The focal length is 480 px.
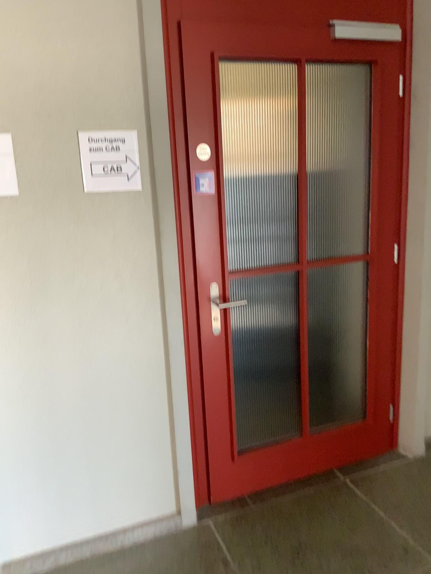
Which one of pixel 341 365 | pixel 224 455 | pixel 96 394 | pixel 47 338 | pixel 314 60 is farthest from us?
pixel 341 365

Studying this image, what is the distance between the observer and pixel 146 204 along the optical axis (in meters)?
1.84

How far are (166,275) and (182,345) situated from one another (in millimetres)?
330

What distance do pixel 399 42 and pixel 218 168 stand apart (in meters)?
1.03

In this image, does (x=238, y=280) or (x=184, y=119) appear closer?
(x=184, y=119)

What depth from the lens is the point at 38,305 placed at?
5.83ft

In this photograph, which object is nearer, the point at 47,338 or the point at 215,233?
the point at 47,338

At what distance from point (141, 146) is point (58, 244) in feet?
1.58

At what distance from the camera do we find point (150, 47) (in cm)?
172

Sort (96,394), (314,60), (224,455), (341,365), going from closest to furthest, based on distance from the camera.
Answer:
1. (96,394)
2. (314,60)
3. (224,455)
4. (341,365)

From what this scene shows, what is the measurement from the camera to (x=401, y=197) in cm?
233

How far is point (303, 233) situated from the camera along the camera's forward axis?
2.21m

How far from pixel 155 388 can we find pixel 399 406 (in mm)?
1387

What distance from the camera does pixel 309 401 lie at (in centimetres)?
238

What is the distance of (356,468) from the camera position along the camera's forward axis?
2480mm

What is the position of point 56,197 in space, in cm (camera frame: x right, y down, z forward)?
(-57, -30, 173)

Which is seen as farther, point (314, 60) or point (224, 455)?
point (224, 455)

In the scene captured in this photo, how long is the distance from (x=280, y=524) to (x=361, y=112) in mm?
1930

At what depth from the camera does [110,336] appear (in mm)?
1905

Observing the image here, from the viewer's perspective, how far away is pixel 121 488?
2051 millimetres

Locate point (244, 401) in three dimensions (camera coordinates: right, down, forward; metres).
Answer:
(0.14, 0.57, 2.27)

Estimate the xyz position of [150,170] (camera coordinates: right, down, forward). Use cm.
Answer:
(-24, -42, 181)

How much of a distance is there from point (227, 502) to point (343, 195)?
65.3 inches
